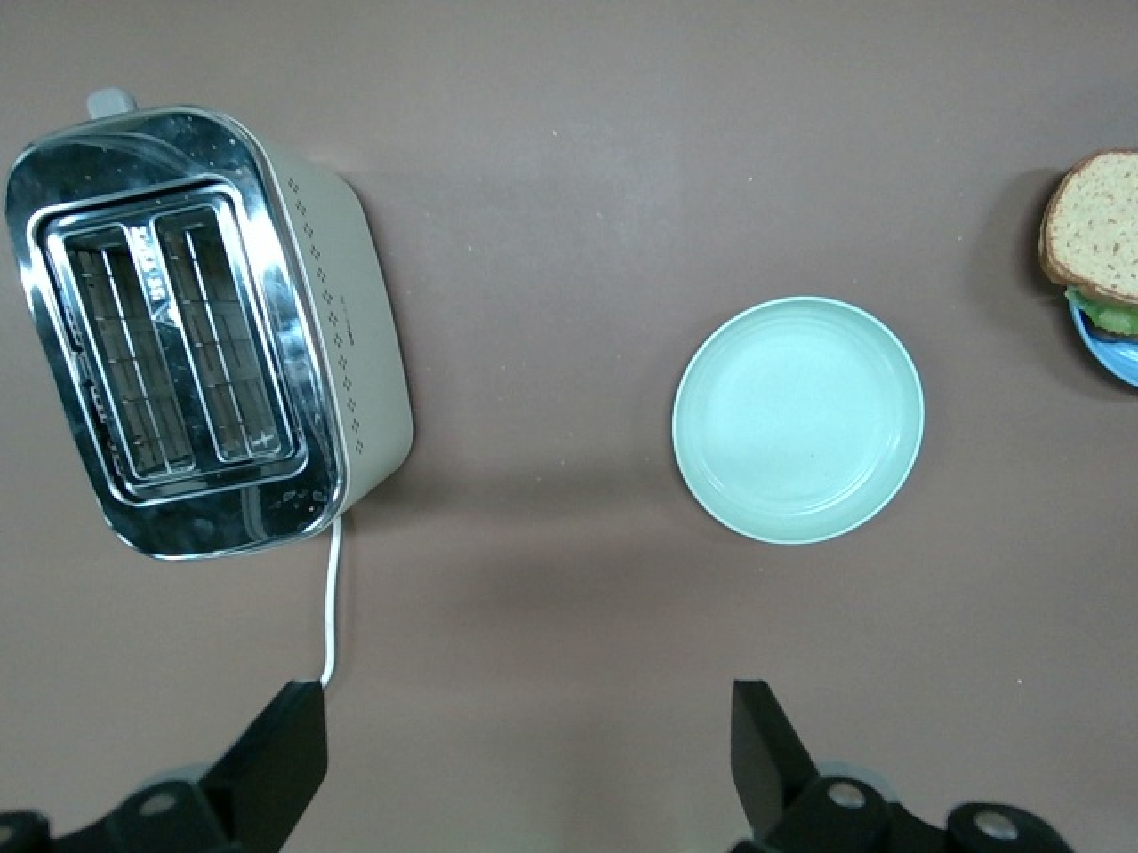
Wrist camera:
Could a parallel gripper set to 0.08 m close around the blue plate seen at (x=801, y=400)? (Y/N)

N

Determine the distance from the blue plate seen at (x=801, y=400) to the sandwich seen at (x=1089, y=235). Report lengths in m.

Approximately 0.233 m.

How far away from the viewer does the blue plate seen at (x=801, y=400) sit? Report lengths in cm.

I'd estimate 56.1 cm.

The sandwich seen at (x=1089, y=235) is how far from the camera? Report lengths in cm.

Depth: 49.9 cm.

